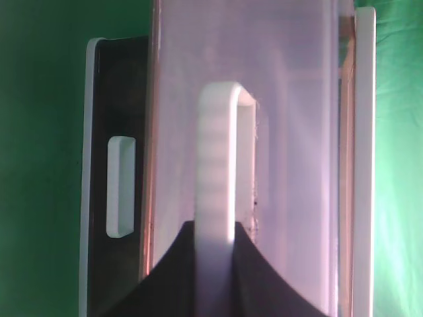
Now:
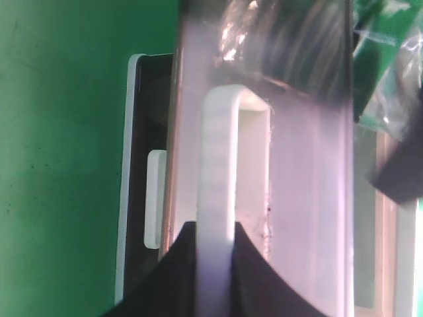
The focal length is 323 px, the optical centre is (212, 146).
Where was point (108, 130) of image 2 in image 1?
[66, 119]
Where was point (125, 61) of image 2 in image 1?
[82, 46]
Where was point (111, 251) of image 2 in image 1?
[75, 245]
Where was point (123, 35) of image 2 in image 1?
[80, 20]
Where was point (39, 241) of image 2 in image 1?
out of view
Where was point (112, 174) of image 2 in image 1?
[73, 165]
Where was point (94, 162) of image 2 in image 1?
[52, 152]
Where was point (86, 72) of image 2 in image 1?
[40, 57]
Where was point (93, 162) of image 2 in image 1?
[51, 152]
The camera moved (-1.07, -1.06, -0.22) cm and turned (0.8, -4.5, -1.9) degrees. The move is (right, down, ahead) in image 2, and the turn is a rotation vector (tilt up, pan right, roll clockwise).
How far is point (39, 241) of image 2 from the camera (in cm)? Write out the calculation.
In image 1: out of view, so can't triangulate
Depth ≈ 28.3 cm
